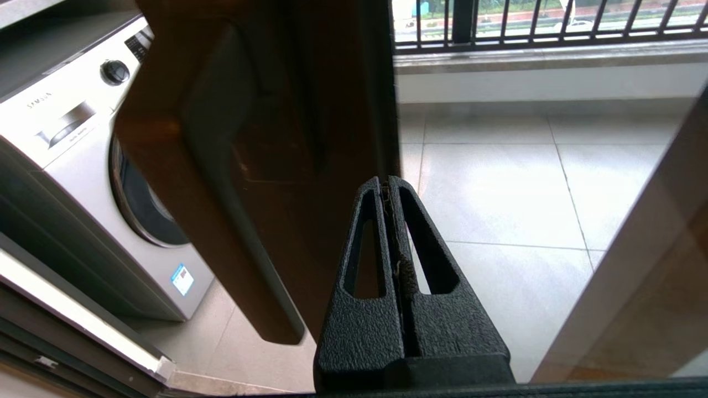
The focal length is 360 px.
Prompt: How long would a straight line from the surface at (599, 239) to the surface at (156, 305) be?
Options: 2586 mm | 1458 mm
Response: 1458 mm

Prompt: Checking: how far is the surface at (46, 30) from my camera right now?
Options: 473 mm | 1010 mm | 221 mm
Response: 1010 mm

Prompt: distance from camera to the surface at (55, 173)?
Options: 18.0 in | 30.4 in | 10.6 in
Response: 30.4 in

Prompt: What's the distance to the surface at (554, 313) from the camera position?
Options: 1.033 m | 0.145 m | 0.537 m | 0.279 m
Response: 1.033 m

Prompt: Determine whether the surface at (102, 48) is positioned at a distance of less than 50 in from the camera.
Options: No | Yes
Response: Yes

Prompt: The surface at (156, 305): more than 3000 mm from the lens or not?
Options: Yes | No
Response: No

